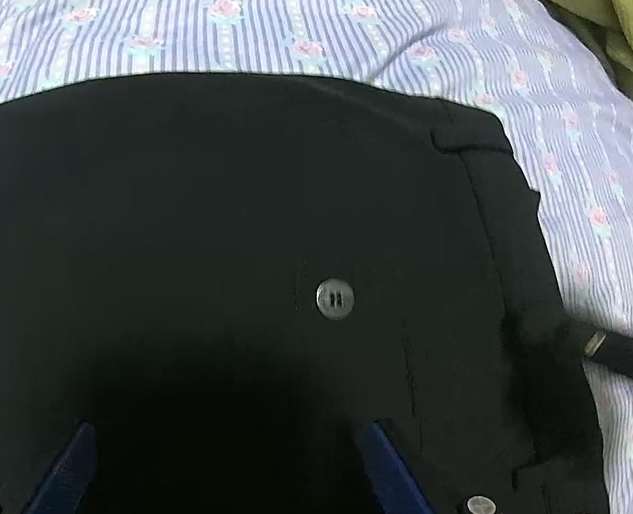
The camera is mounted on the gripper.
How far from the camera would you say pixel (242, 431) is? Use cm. 13.0 centimetres.
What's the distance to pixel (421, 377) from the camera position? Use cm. 15.9 centimetres.
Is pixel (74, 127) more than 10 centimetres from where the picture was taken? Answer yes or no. Yes.
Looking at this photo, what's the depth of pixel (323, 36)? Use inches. 9.7 inches.
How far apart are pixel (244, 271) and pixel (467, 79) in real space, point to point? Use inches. 9.1 inches.
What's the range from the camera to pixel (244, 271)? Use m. 0.151 metres.
